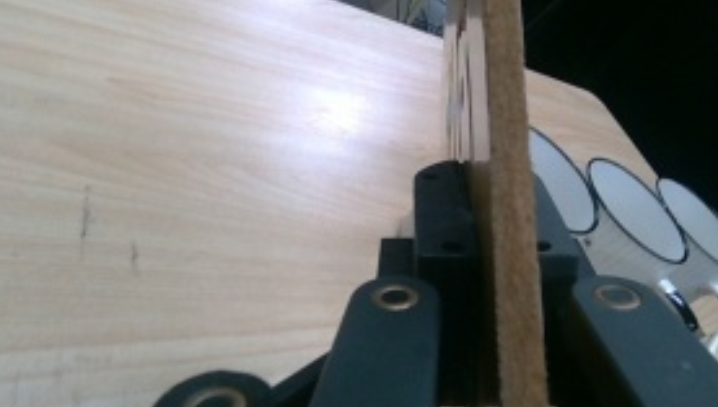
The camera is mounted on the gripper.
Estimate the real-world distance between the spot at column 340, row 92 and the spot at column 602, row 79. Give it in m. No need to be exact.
About 1.44 meters apart.
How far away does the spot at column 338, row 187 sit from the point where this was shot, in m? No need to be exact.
Close to 0.37 meters.
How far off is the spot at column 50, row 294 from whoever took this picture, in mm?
The camera is 239 millimeters from the spot at column 50, row 294.
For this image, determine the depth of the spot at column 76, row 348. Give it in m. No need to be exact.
Estimated at 0.23 meters.
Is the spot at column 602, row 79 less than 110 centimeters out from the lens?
No
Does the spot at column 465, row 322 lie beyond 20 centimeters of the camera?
No
